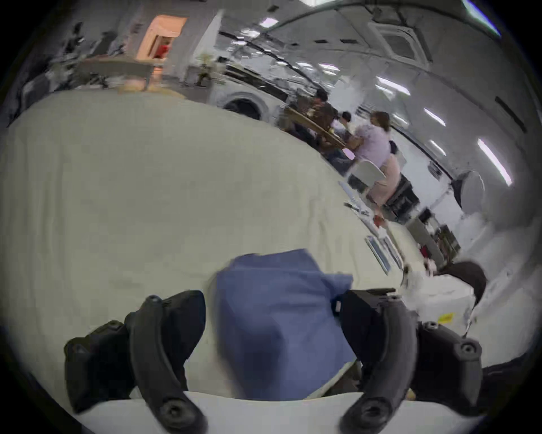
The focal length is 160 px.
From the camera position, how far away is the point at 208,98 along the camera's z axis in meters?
0.95

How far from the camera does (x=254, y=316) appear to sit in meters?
0.14

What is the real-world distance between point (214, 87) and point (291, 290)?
132.7cm

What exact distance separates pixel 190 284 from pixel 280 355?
11.9 cm

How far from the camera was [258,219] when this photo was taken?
268 mm

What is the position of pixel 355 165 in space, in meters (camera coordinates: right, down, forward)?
(0.703, -0.439, 1.185)

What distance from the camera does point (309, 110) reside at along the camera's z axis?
1.47m

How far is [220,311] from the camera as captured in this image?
0.456ft

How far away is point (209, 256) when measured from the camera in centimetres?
18.0

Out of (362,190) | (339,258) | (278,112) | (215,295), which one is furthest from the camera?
(362,190)

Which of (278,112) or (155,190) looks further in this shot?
(278,112)

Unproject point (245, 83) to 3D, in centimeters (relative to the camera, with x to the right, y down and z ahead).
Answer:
(-18.3, -96.2, 88.8)

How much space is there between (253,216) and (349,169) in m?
1.35

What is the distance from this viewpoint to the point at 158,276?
13.1cm

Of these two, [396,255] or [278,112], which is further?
[278,112]

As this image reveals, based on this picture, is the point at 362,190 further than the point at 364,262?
Yes

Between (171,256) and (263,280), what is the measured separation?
109 millimetres

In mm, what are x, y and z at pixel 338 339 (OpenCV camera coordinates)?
(92, 165, 165)

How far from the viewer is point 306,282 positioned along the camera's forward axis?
20.9 cm

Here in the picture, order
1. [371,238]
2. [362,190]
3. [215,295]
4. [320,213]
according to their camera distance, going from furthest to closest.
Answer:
1. [362,190]
2. [371,238]
3. [320,213]
4. [215,295]

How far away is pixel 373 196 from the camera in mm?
1613

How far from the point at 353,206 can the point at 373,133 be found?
1.01 metres

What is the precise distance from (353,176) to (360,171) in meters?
0.08
